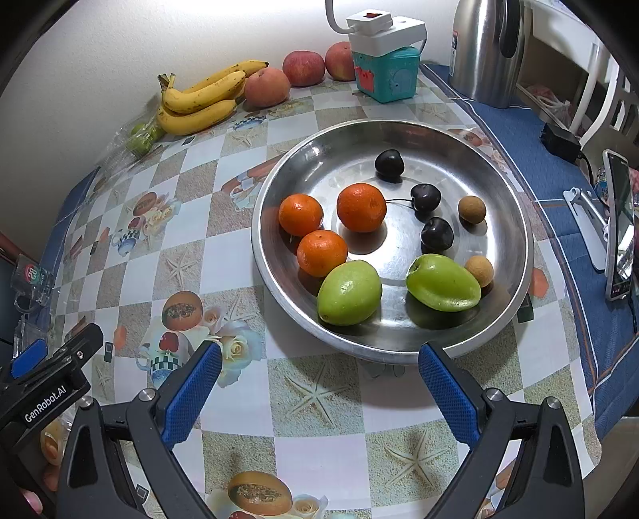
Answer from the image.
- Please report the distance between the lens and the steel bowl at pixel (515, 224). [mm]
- 154 mm.
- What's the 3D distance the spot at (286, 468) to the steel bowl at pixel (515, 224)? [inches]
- 10.5 in.
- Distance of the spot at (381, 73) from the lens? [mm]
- 232 mm.
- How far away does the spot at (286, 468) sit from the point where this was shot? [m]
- 0.138 m.
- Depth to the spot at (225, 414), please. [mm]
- 162 mm.
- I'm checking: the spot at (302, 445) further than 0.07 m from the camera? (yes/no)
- Yes.
